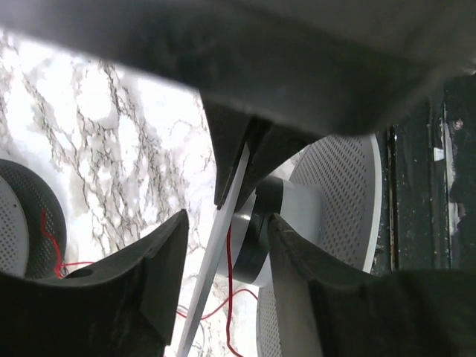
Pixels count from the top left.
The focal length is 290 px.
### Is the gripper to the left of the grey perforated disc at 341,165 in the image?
yes

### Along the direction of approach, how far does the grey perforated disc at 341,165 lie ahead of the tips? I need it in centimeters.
About 4.0 centimeters.

